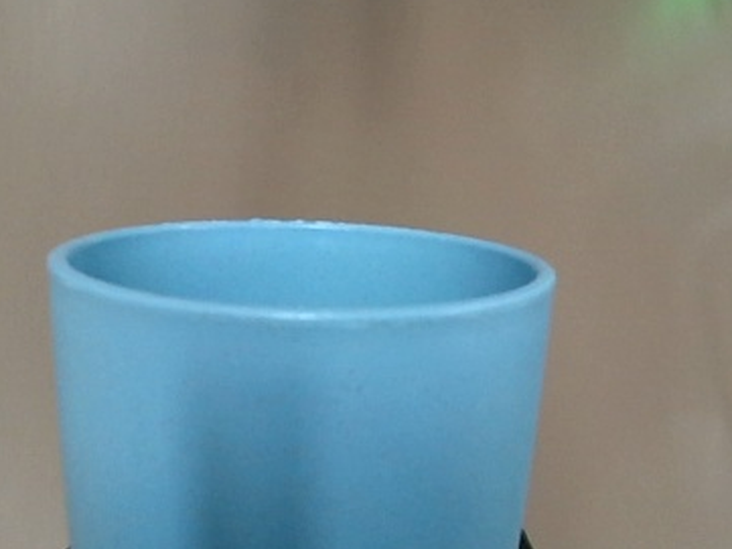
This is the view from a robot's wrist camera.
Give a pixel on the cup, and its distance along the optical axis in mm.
[299, 452], 92 mm
